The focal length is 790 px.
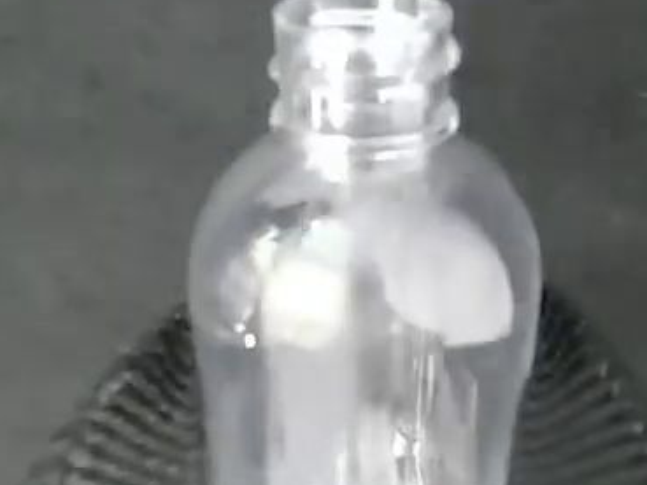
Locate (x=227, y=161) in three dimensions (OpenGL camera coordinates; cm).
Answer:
(-1.8, 1.5, -15.2)

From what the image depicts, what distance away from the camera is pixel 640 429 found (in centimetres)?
9.3

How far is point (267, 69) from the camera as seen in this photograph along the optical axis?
0.464 ft

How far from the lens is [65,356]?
18.0 cm

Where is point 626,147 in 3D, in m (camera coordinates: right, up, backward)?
(0.055, 0.017, -0.139)

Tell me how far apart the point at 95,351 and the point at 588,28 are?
12.0cm

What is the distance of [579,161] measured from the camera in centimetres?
14.2

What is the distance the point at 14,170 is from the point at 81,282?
2.6 cm

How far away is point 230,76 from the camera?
0.143 meters

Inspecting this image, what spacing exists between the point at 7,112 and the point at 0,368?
0.201ft

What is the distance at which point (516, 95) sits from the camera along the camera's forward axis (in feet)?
0.450

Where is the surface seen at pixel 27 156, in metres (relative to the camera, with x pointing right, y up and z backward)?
(-0.056, 0.016, -0.157)

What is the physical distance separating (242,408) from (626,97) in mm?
84

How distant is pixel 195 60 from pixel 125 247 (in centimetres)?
4.3

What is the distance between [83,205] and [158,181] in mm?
16

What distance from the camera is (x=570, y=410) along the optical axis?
9.9 centimetres

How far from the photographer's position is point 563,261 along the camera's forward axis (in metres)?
0.152

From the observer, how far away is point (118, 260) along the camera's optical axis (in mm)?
166
